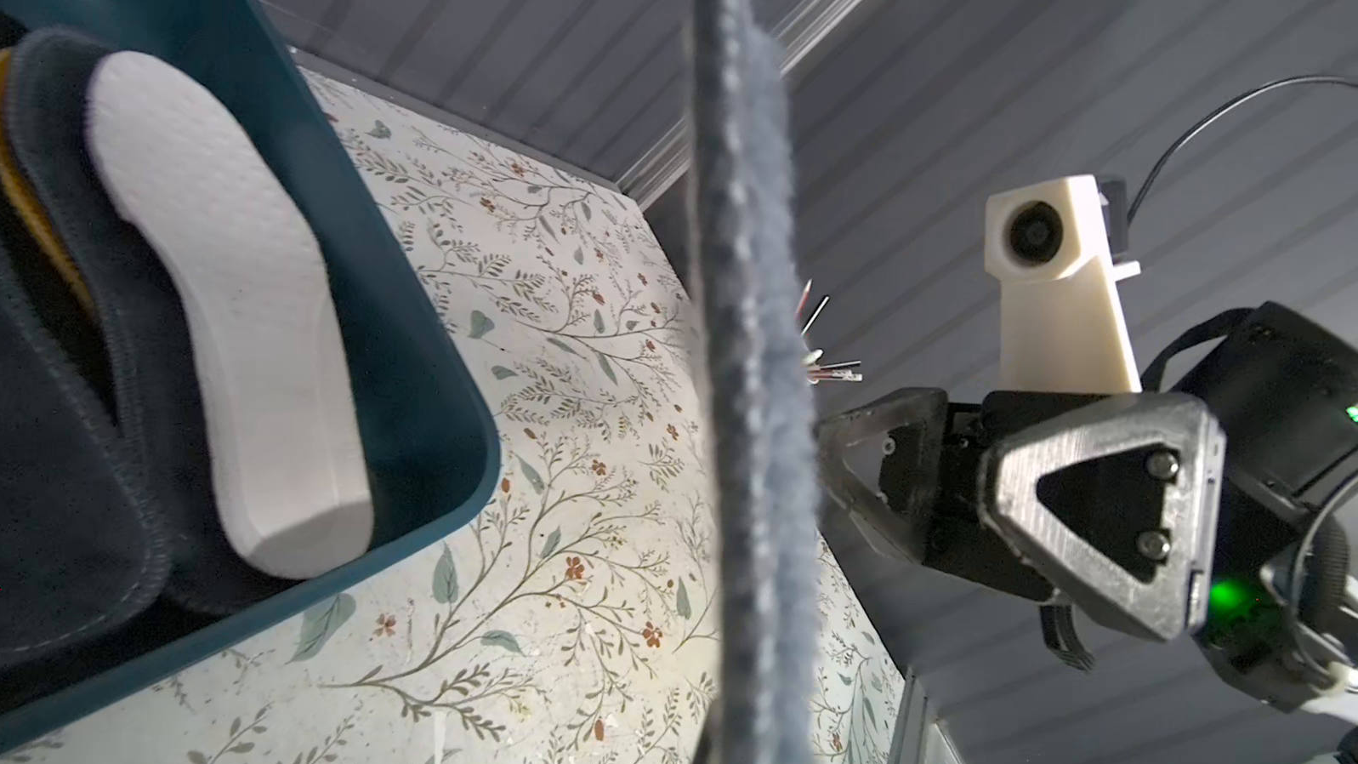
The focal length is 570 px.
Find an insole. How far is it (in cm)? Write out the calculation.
Location: (193, 186)
Endpoints: (187, 324), (326, 274)
Size in pixels = √((326 − 187)² + (324 − 274)²) = 148 px
Real size ≈ 6.1 cm
Distance = focal length × real size / size in pixels = 570 × 6.1 / 148 = 23.5 cm
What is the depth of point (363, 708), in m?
0.24
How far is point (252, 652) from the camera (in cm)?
22.3
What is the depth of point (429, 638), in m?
0.28
